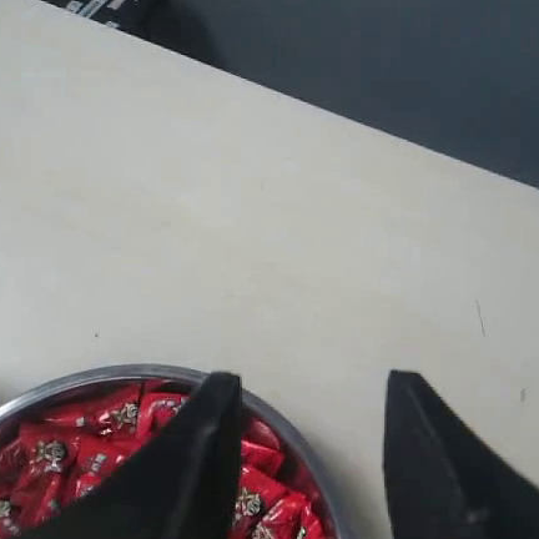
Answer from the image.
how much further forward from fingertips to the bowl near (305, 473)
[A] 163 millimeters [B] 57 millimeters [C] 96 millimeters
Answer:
A
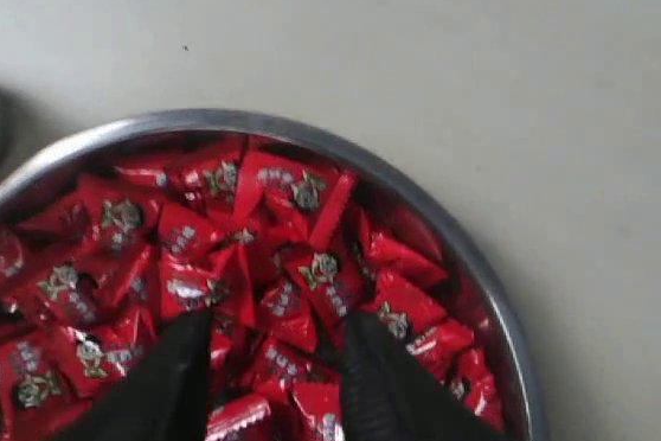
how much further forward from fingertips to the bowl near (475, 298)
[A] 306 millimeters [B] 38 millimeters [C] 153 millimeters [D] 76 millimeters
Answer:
D
